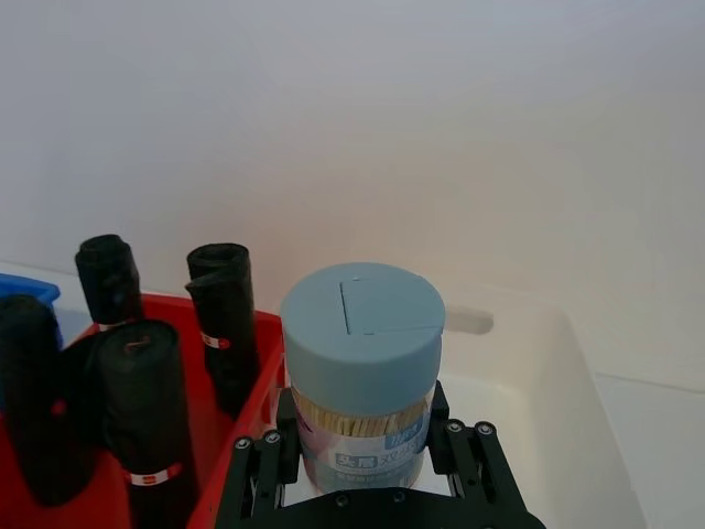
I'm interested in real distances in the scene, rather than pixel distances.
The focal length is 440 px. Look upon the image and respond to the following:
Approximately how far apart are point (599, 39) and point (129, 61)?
42.7 cm

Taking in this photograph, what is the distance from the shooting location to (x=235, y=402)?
0.38m

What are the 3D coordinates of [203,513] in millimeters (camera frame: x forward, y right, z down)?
(254, -87, 147)

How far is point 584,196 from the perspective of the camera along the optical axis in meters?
0.40

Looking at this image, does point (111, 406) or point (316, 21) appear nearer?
point (111, 406)

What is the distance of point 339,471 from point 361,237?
35.5 cm

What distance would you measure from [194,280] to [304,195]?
0.18 meters

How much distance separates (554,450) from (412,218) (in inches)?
9.58

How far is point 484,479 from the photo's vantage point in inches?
5.03

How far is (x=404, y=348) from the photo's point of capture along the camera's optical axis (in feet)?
0.35

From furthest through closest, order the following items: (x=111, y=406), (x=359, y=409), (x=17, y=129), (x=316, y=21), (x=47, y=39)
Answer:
1. (x=17, y=129)
2. (x=47, y=39)
3. (x=316, y=21)
4. (x=111, y=406)
5. (x=359, y=409)

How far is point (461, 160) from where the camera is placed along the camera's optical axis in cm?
41.0

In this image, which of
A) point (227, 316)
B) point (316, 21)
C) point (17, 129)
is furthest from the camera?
point (17, 129)

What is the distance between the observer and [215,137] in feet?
1.47

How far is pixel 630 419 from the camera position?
439 mm

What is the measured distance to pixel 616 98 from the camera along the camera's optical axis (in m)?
0.36

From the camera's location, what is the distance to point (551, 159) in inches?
15.47

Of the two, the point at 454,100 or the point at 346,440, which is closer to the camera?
the point at 346,440

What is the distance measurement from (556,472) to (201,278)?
31.0 cm

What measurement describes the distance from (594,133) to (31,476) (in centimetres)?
51.3

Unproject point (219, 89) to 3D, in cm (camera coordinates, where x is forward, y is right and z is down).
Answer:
(42.3, -12.9, -17.2)

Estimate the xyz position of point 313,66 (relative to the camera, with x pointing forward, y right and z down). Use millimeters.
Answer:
(396, -34, -182)

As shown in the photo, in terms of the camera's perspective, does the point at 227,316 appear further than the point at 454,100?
No
